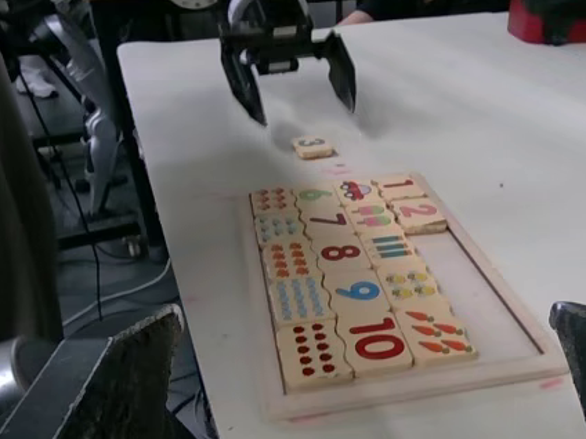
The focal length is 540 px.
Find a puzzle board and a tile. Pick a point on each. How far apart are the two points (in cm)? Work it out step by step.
Puzzle board: at (498, 345), depth ≈ 23.8 cm
Tile: at (310, 348), depth ≈ 23.8 cm
Offset in the image plane ≈ 8.3 cm
Depth offset = 23.8 - 23.8 = 0.0 cm
Total distance = √(offset in the image plane² + depth offset²) = √(8.3² + 0.0²) = 8.3 cm
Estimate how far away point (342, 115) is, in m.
0.49
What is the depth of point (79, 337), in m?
0.08
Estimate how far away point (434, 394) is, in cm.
21.9
